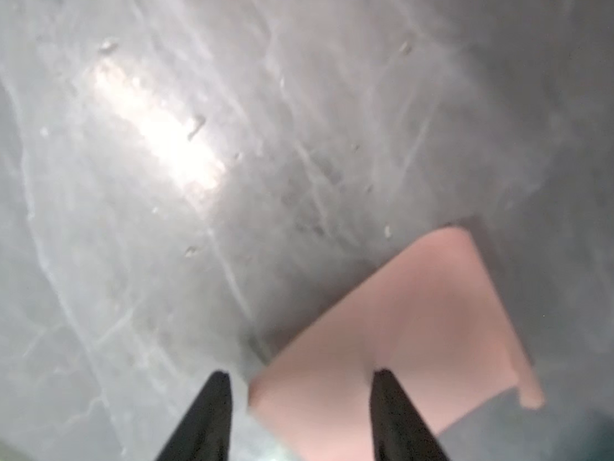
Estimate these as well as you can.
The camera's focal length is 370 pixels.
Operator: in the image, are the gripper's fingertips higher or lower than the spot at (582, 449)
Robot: higher
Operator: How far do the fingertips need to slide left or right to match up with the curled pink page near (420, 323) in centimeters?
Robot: 3.3 to the right
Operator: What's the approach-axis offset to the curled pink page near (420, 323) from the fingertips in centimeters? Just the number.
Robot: 1.0
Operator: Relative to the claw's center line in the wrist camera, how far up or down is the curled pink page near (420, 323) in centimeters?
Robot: 1.3 up
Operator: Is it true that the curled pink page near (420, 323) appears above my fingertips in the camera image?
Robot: yes
